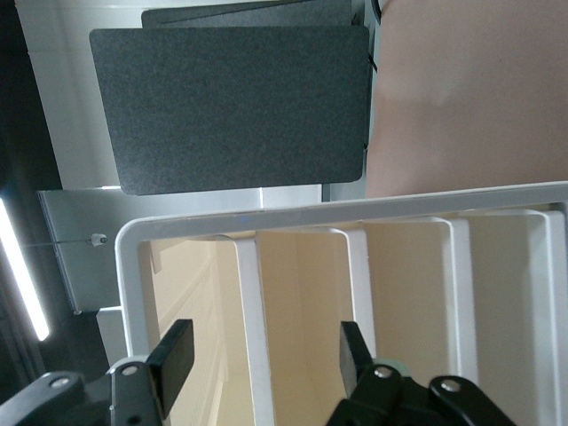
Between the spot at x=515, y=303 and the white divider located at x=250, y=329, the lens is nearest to the white divider located at x=250, y=329.
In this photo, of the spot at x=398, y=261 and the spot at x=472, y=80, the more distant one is the spot at x=472, y=80.
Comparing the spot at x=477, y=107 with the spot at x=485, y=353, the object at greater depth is the spot at x=477, y=107.
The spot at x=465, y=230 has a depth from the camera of 215mm.
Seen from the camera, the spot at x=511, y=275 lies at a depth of 243mm.
